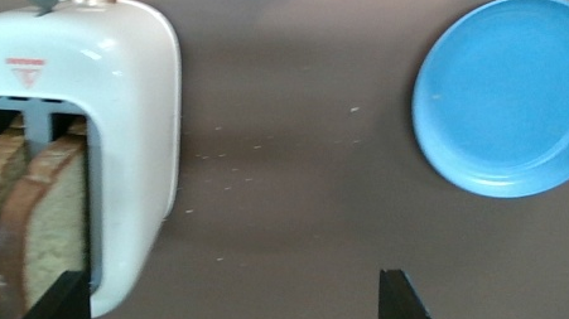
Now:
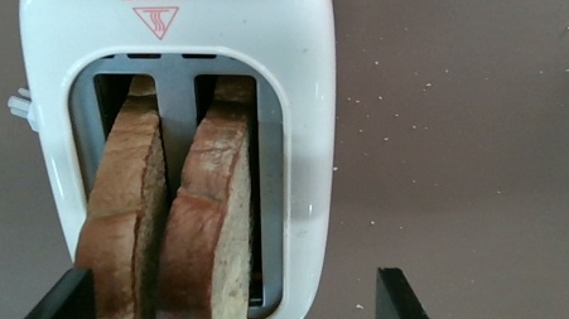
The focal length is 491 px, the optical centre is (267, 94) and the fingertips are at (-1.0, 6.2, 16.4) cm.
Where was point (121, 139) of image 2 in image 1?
out of view
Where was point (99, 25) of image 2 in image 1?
out of view
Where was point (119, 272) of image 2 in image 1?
out of view
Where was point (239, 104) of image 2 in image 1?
[81, 135]
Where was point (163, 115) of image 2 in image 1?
[29, 138]
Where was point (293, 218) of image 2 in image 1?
[109, 213]
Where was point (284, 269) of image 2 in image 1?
[103, 252]
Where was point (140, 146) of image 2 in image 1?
[6, 153]
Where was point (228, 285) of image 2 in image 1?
[50, 243]
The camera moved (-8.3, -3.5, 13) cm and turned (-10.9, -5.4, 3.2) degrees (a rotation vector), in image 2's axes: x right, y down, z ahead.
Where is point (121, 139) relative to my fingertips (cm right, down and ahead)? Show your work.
Match in image 1: out of view, so can't triangulate
Estimated depth ≈ 19.1 cm
Right of the camera = (x − centre x) × depth ÷ focal length = (121 − 267) × 19.1 ÷ 491 = -5.7 cm
Down from the camera = (y − centre y) × depth ÷ focal length = (139 − 94) × 19.1 ÷ 491 = 1.8 cm
Offset = (right, down, depth) − fingertips = (-5.7, 1.8, 19.1) − (-1.0, 6.2, 16.4) = (-4.7, -4.4, 2.7) cm
Would closing now pinch that exact spot? no
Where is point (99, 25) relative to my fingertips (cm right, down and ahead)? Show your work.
Match in image 1: out of view, so can't triangulate
Estimated depth ≈ 18.4 cm
Right of the camera = (x − centre x) × depth ÷ focal length = (99 − 267) × 18.4 ÷ 491 = -6.3 cm
Down from the camera = (y − centre y) × depth ÷ focal length = (25 − 94) × 18.4 ÷ 491 = -2.6 cm
Offset = (right, down, depth) − fingertips = (-6.3, -2.6, 18.4) − (-1.0, 6.2, 16.4) = (-5.3, -8.8, 2.0) cm
Would closing now pinch that exact spot? no
